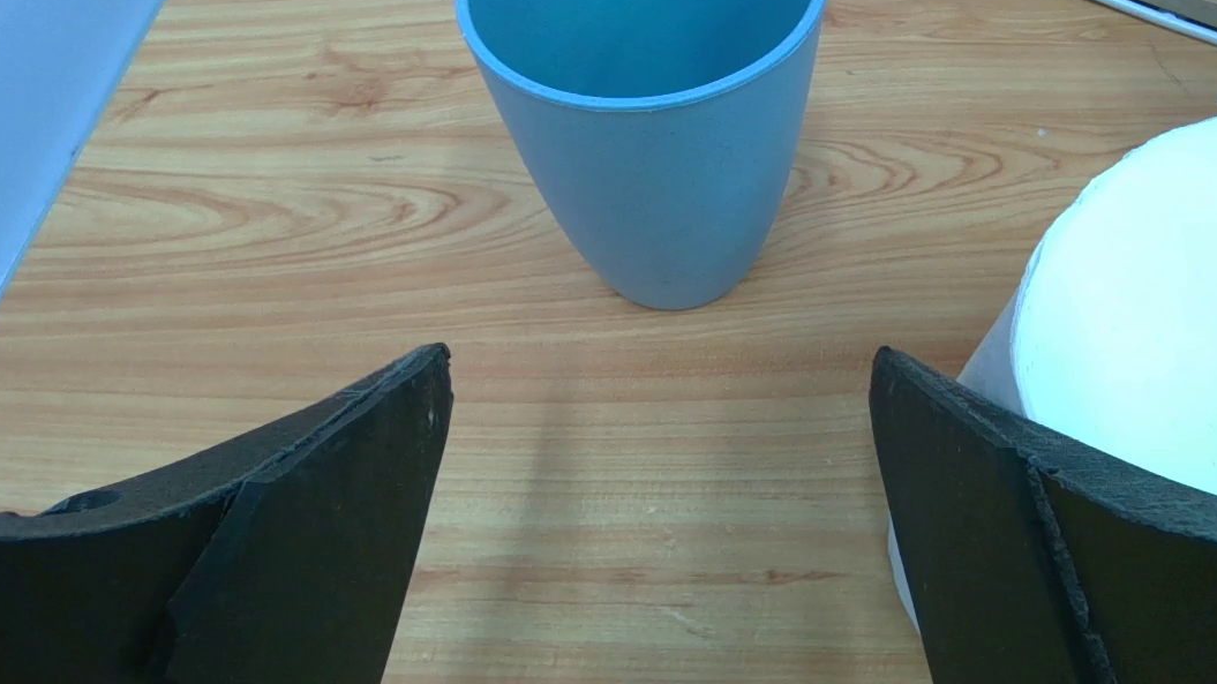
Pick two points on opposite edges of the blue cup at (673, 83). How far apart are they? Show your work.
Real span ≈ 7.2 cm
Edges: (467, 42), (804, 110)
Apparent span = √((804 − 467)² + (110 − 42)²) = 344 px
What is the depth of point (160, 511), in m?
0.069
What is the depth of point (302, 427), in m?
0.100
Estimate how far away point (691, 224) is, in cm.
17.7
